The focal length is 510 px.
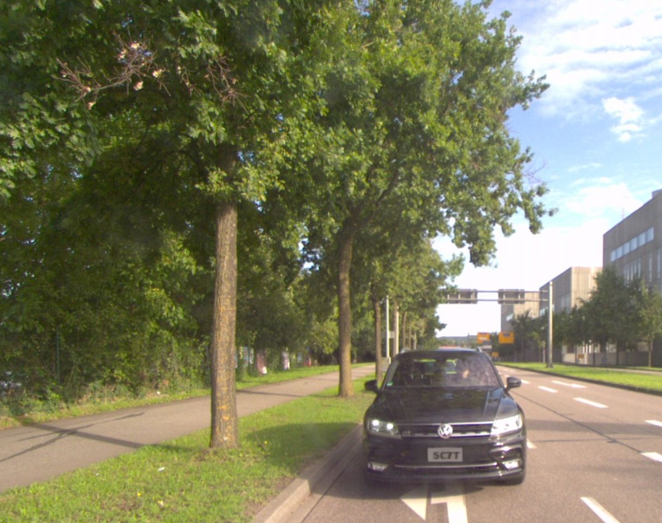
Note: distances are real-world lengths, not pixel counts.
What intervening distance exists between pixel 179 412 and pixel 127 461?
5.88 meters

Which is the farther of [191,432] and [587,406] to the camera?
[587,406]

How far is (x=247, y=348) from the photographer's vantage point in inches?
1118

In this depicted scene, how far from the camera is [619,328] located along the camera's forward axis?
56720 millimetres

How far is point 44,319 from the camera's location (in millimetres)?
11782

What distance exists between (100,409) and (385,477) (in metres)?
10.0

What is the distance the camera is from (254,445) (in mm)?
8893

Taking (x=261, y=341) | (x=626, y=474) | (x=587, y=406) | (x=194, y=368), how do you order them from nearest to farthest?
(x=626, y=474) → (x=587, y=406) → (x=194, y=368) → (x=261, y=341)

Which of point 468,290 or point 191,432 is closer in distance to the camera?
point 191,432

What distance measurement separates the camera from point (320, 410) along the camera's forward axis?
13.7 metres

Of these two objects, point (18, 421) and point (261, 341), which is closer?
point (18, 421)

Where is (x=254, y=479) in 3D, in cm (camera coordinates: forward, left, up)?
(621, 91, -265)

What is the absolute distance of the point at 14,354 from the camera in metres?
12.6

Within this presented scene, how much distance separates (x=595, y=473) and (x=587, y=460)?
2.85 ft

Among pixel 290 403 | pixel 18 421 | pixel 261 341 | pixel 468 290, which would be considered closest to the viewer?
pixel 18 421

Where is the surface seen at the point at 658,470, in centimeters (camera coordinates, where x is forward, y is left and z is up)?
(594, -447, -277)

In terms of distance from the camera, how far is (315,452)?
25.1 ft

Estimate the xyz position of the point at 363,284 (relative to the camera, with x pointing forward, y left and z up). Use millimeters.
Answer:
(20926, -1472, -950)

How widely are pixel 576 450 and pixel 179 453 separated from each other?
649 cm

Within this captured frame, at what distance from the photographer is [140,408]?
13.9m

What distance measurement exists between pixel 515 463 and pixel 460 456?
0.57 meters

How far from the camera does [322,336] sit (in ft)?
210

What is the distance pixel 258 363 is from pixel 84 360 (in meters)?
19.8
